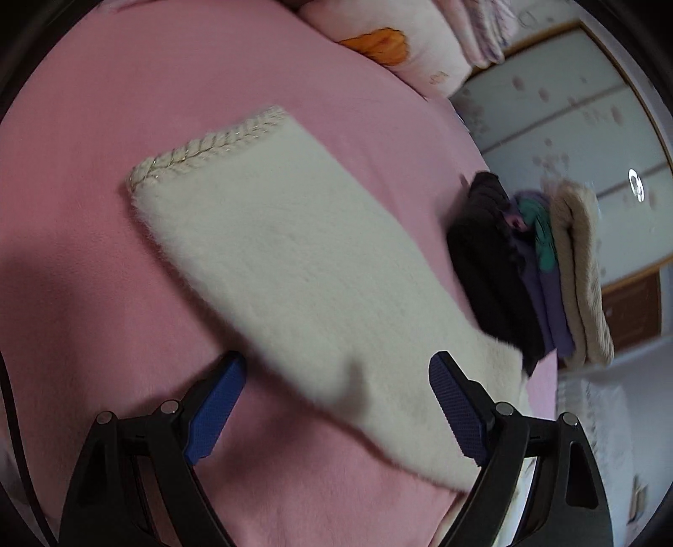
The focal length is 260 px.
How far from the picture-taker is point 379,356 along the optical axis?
146mm

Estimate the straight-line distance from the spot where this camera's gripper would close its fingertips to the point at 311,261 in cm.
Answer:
4.9

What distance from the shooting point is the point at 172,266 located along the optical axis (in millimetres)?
93

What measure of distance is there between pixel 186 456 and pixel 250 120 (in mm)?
175

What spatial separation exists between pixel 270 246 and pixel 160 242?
52mm

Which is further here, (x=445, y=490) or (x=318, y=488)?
(x=445, y=490)

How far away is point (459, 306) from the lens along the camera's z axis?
0.273 meters

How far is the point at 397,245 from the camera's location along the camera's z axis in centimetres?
19.4

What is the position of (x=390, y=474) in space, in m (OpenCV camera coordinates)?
(0.037, 0.125, 0.136)

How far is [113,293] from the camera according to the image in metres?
0.073

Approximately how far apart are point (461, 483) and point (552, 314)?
24.0cm

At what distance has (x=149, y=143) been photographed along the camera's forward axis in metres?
0.094

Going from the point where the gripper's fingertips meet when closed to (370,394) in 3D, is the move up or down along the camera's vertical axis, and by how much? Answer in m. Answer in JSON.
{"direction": "down", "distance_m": 0.025}

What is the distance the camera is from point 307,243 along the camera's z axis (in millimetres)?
135

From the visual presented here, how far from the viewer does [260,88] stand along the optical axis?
15.9 centimetres

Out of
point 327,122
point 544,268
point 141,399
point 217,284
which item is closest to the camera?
point 141,399

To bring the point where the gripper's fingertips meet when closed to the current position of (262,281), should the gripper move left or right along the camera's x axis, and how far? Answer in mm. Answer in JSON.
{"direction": "left", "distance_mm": 32}

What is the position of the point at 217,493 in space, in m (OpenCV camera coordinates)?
(-0.049, 0.086, 0.073)

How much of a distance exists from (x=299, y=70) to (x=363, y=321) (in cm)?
26.9

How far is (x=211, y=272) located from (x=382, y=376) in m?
0.108

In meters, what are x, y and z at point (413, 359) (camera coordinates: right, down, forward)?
(0.054, 0.050, 0.167)

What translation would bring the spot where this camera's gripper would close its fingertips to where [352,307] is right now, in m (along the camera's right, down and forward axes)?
(0.010, -0.023, 0.013)

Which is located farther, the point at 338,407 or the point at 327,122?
the point at 327,122

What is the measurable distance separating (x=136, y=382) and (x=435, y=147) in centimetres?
56.1

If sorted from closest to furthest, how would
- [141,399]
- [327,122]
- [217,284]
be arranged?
[141,399], [217,284], [327,122]

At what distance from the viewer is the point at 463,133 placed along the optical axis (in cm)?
100.0

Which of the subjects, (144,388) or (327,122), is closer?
(144,388)
